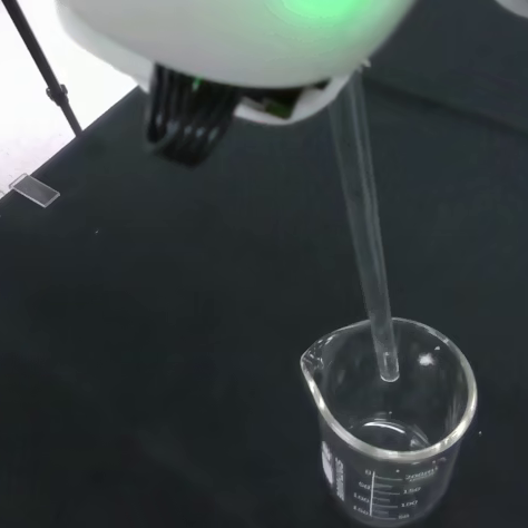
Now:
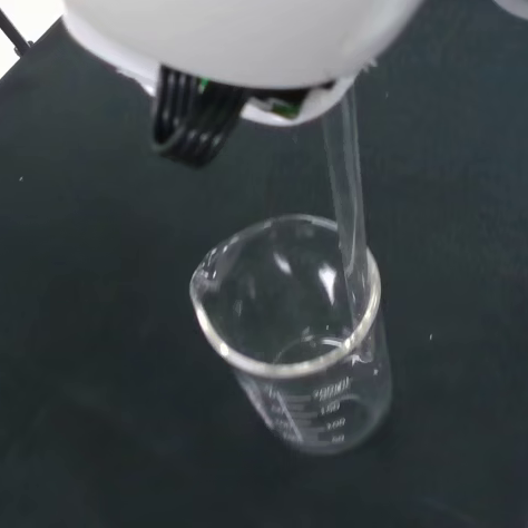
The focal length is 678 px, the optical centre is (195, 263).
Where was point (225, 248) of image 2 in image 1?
[329, 339]
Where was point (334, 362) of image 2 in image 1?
[436, 454]
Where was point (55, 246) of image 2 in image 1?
[129, 300]
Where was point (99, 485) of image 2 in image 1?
out of view
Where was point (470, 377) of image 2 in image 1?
[514, 472]
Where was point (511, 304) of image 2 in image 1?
out of view
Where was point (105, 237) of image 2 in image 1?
[177, 298]
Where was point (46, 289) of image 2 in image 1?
[120, 339]
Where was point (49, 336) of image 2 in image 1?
[123, 385]
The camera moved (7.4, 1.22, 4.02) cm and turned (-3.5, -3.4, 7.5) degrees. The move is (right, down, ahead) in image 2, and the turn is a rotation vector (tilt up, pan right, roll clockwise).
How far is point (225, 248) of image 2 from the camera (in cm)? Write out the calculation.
Match in image 1: (329, 339)
Lens distortion: small
Without the rotation = (329, 339) rotated by (3.5, 3.4, -7.5) degrees = (377, 277)
Disparity in x = 377 - 225 = 152 px
Pixels from centre = 377 - 195 = 182 px
Depth = (focal length * move right - pixels from centre * move ahead) / disparity = (678 * 7.4 - 182 * 4.02) / 152 = (5017.2 - 731.64) / 152 = 4285.56 / 152 = 28.2 cm
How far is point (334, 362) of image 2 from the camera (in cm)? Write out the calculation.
Match in image 1: (436, 454)
Lens distortion: small
Without the rotation = (436, 454) rotated by (3.5, 3.4, -7.5) degrees = (499, 378)
Disparity in x = 499 - 334 = 165 px
Pixels from centre = 499 - 195 = 304 px
Depth = (focal length * move right - pixels from centre * move ahead) / disparity = (678 * 7.4 - 304 * 4.02) / 165 = (5017.2 - 1222.08) / 165 = 3795.12 / 165 = 23.0 cm
